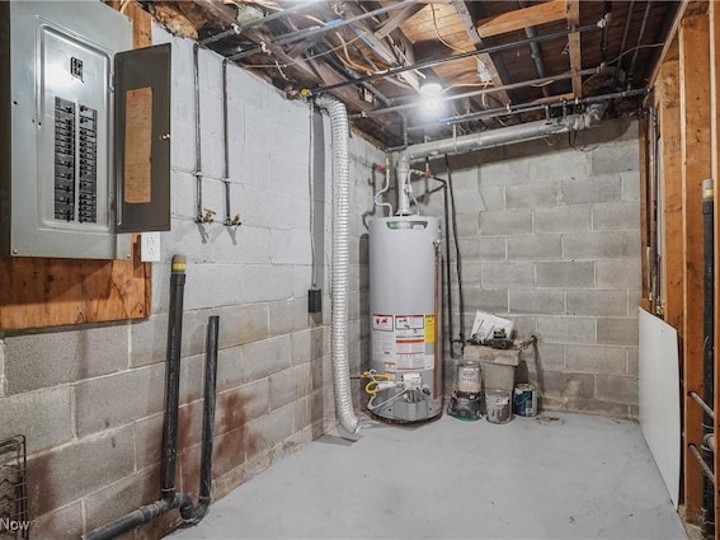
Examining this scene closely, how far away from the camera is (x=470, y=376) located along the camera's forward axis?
3.13m

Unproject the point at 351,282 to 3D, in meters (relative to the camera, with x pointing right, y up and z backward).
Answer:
(-0.07, -0.10, -3.32)

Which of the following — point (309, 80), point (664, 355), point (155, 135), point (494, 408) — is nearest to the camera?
point (155, 135)

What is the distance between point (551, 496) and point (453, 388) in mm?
1325

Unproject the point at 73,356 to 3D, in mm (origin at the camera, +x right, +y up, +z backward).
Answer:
(-998, -300, -1505)

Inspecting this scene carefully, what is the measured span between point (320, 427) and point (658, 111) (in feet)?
9.42

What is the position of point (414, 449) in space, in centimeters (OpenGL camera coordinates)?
(34, -111, -266)

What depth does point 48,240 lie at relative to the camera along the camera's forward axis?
4.39 ft

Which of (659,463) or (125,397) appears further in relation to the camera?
(659,463)

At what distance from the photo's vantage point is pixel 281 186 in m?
2.55

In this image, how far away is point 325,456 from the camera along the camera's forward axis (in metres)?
2.56

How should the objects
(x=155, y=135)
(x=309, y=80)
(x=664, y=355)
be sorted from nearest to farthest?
(x=155, y=135), (x=664, y=355), (x=309, y=80)

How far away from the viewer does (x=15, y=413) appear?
1.36 m

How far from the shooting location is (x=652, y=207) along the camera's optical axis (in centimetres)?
286

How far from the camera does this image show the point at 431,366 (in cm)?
312

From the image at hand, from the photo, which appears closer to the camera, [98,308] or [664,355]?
[98,308]

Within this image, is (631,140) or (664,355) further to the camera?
(631,140)

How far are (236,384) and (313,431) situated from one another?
0.81 m

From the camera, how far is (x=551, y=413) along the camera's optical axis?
3272mm

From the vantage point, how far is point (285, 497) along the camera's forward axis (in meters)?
2.11

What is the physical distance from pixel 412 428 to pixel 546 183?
2141 mm

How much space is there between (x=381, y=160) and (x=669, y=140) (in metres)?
2.15

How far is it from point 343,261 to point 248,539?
156 cm
